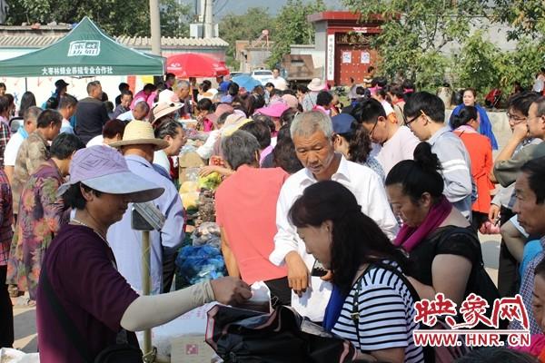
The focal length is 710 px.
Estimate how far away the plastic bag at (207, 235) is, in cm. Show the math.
Endpoints: (191, 236), (220, 236)
True size ≈ 25.8 cm
Apparent size = 220 − 191 = 29 px
Depth = focal length × true size ÷ apparent size = 710 × 25.8 ÷ 29 = 631.7 cm
